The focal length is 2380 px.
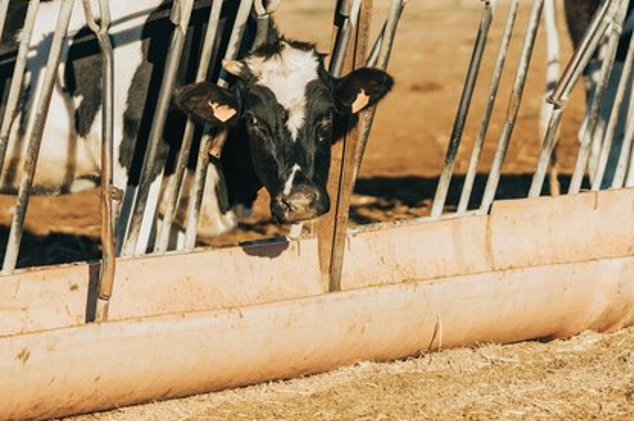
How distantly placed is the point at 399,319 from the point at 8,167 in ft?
9.39

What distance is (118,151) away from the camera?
34.3 ft

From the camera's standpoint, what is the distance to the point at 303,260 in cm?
919

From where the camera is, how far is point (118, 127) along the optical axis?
412 inches

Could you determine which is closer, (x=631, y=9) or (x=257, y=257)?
(x=257, y=257)

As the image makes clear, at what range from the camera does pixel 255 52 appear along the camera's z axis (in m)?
9.52

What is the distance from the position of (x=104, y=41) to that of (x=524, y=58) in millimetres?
2344

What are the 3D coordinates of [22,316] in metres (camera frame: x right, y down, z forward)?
(-1.02, 0.37, 8.26)

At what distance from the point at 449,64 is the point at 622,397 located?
16.9 metres

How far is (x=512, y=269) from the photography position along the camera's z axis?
374 inches

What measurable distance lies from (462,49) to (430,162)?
9.09 metres

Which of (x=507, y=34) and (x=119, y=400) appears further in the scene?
(x=507, y=34)

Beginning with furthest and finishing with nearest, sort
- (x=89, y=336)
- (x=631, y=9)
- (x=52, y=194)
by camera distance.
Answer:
(x=631, y=9) → (x=52, y=194) → (x=89, y=336)

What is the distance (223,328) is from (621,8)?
2961 millimetres

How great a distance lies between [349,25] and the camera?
9.27 meters

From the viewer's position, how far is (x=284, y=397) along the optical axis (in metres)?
8.74

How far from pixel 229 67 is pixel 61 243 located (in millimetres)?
5148

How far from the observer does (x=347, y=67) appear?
31.5ft

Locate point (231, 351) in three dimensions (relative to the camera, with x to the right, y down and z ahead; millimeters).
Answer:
(-306, 505, 8518)

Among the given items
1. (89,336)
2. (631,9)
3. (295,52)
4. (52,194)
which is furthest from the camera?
(631,9)

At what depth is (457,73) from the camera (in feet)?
80.4

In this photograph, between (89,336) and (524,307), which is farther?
(524,307)

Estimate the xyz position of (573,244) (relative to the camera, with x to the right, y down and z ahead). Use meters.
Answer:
(1.09, 0.15, 10.17)
